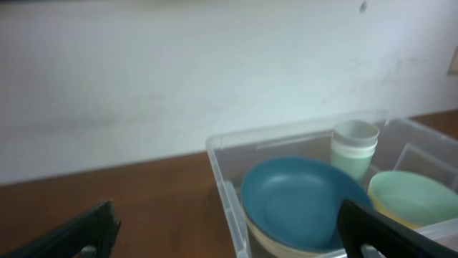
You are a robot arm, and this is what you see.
Which way should I jog the tool to line it up with the cup, left or right?

right

whats the distance to the blue bowl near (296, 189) from the gripper fingers
Use cm.

about 37.3 cm

How far must the end effector move forward until its tips are level with the cup (cm)?

about 32.3 cm

